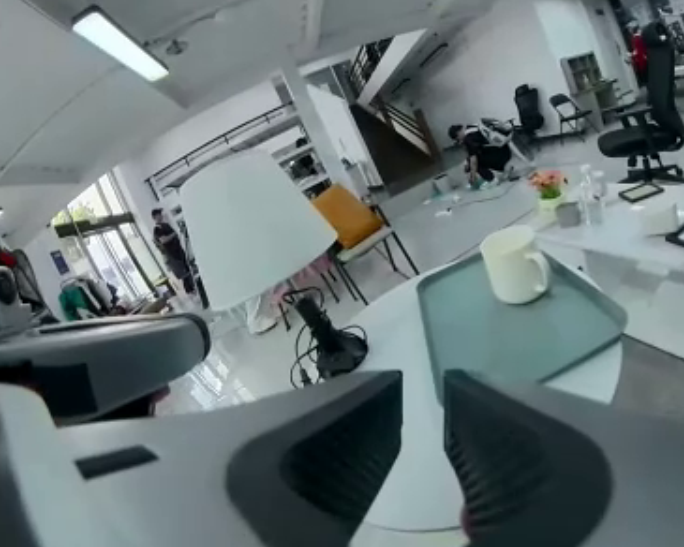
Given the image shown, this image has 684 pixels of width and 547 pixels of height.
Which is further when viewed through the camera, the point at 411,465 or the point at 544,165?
the point at 544,165

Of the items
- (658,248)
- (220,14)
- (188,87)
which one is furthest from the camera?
(188,87)

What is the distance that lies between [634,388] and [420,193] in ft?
12.735

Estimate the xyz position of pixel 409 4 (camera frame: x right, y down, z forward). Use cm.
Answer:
(73.9, -387.9, 294.8)

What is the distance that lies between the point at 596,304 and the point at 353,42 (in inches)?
178.59

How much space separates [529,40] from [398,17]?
85.47 inches

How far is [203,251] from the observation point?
1.249 ft

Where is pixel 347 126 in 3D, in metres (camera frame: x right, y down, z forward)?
(0.008, -3.009, 5.415)

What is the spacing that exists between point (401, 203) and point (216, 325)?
3087 mm

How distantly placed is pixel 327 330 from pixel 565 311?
35.9 centimetres

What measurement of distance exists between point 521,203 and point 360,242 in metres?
1.635

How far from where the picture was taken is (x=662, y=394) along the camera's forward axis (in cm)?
49.3

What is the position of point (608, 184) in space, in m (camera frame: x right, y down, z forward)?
(1.141, -0.365, 0.839)

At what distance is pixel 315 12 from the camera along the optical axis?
2.396 metres

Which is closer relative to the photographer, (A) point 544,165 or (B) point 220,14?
(B) point 220,14

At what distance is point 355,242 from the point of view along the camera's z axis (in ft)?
6.614

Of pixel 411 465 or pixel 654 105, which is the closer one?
pixel 411 465

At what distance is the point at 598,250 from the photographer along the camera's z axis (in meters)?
0.621

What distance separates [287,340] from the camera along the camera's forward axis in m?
2.389

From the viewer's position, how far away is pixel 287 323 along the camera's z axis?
254.8 cm

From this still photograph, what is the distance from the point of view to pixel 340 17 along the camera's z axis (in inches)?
114.07

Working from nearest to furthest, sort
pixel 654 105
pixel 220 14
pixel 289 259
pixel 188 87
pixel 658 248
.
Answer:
pixel 289 259
pixel 658 248
pixel 654 105
pixel 220 14
pixel 188 87

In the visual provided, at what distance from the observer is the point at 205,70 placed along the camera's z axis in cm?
298.0
